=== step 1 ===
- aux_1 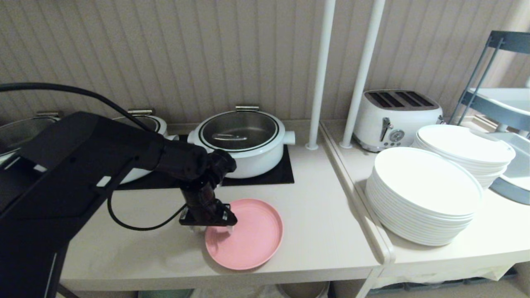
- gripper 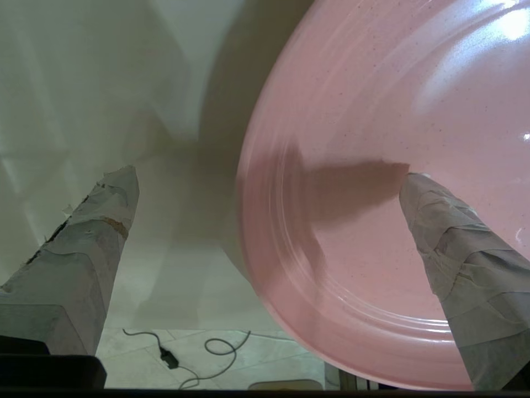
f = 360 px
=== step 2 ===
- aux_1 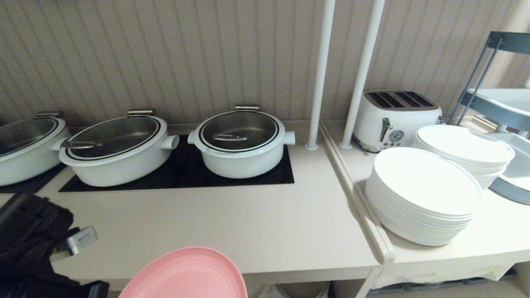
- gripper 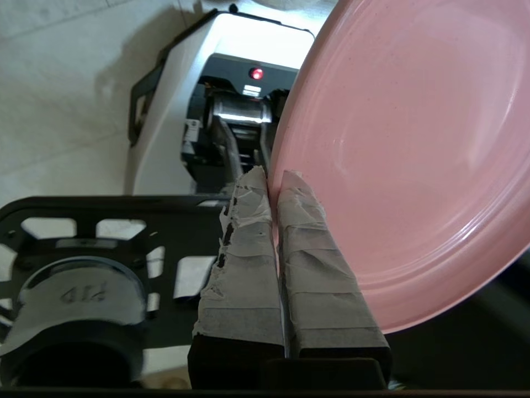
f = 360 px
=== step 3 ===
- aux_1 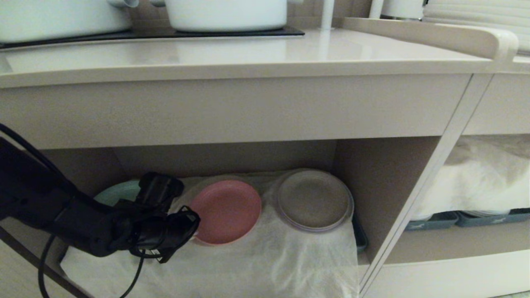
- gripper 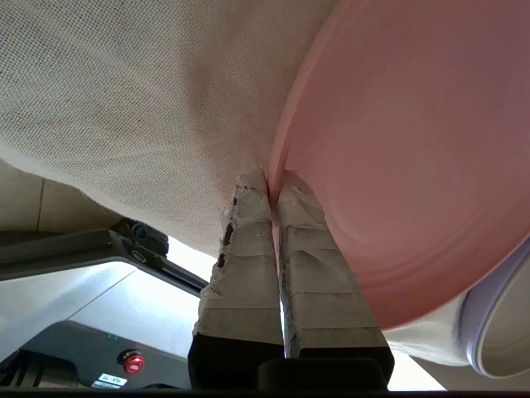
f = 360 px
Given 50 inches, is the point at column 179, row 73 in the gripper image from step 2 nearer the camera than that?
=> Yes.
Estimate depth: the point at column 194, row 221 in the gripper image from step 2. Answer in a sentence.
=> The z-distance from the camera to the point at column 194, row 221 in the gripper image from step 2 is 11.3 inches.
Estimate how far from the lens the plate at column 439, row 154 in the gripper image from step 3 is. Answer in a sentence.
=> The plate at column 439, row 154 in the gripper image from step 3 is at a depth of 7.8 inches.
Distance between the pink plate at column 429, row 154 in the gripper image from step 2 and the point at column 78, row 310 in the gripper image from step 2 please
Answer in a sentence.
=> The distance of the pink plate at column 429, row 154 in the gripper image from step 2 from the point at column 78, row 310 in the gripper image from step 2 is about 8.5 inches.
